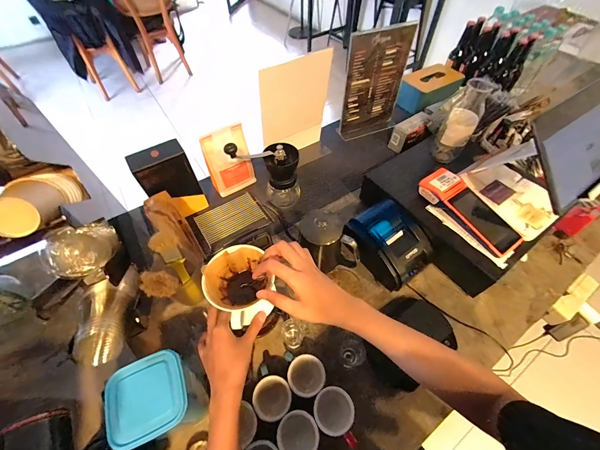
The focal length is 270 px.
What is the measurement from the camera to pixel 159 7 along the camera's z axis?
214.9 cm

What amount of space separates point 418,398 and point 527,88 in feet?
3.714

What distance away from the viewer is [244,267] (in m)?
0.475

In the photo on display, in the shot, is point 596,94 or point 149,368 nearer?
point 149,368

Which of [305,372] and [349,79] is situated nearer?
[305,372]

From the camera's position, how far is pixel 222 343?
40.7cm

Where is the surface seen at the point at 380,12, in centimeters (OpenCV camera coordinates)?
(66.6, -176.2, 221.1)

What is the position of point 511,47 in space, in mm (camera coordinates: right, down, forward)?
(669, -562, 845)

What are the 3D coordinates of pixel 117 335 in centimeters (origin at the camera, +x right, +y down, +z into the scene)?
(-28.3, 17.2, 41.4)

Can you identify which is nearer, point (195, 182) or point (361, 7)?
point (195, 182)

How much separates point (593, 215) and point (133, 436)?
38.31 inches

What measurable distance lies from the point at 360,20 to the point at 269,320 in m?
2.722

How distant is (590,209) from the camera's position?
60.8 cm

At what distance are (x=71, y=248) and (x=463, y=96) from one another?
33.94 inches

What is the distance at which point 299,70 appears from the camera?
0.749 meters

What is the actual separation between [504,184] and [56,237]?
3.018 ft

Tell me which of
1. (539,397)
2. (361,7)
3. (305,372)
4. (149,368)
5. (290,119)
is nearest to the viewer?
(149,368)

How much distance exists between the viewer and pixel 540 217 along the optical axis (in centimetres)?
54.6

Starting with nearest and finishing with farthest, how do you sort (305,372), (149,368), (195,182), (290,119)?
(149,368)
(305,372)
(195,182)
(290,119)

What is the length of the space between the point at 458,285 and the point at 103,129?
2738mm

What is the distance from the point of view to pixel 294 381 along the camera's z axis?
0.447 meters

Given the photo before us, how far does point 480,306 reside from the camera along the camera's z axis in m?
0.563

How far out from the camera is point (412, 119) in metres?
0.805
